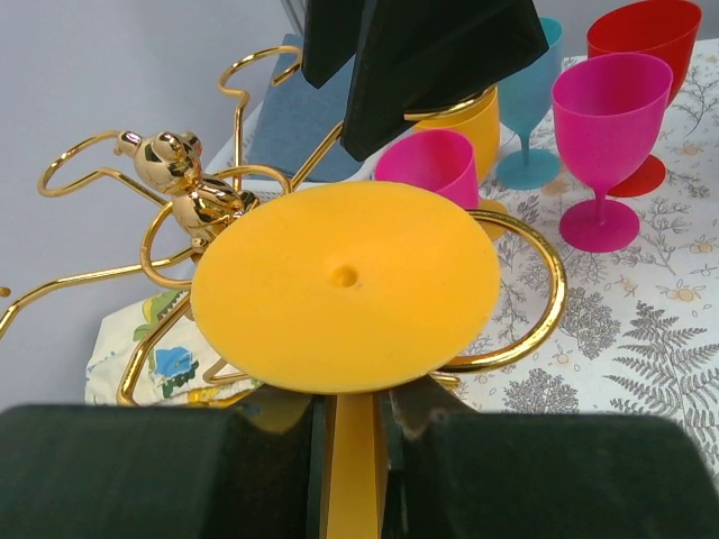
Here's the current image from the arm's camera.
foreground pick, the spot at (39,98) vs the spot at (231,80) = spot at (39,98)
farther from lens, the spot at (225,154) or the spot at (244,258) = spot at (225,154)
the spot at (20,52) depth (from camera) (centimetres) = 45.7
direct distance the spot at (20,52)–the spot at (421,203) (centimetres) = 54.6
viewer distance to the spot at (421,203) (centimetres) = 12.6
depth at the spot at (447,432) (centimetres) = 3.7
